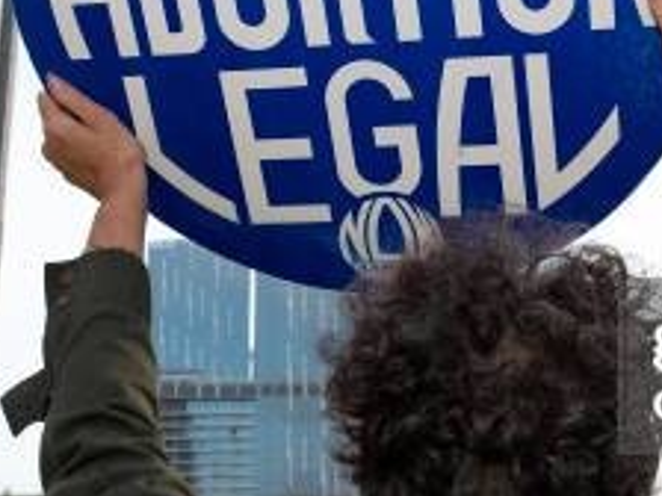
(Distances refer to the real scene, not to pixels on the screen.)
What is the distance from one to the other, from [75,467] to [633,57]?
1340 mm

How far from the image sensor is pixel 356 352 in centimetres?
136

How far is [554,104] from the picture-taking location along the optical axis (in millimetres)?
2306

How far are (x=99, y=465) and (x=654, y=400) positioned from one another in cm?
59

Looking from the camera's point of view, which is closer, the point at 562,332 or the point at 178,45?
the point at 562,332

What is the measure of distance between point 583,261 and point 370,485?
0.34 meters

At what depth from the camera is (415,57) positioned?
7.63ft

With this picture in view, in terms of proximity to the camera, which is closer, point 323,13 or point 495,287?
point 495,287

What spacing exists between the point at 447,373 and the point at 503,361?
0.06 m

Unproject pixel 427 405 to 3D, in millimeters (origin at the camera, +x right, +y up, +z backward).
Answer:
(97, -157, -1246)

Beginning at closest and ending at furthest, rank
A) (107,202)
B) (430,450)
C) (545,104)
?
(430,450) → (107,202) → (545,104)

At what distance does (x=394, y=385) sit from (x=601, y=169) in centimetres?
118

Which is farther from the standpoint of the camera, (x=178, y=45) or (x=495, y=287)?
(x=178, y=45)

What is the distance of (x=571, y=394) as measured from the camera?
4.03ft

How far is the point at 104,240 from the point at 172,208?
0.66m

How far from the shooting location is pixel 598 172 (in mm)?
2329

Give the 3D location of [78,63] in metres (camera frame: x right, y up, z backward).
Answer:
(-0.48, 0.35, -2.39)

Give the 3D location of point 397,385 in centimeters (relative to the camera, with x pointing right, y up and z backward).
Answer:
(7, -14, -127)

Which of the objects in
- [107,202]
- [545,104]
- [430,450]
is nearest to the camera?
[430,450]

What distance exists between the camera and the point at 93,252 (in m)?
1.60

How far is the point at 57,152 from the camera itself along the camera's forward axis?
2.16 meters

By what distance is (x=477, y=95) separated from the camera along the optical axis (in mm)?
2323

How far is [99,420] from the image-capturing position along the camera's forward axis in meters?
1.37
